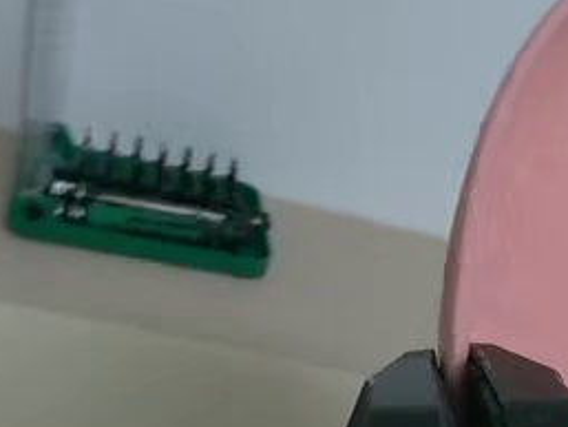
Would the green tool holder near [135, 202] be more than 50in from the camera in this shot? nope
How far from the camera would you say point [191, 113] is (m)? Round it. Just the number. 0.60
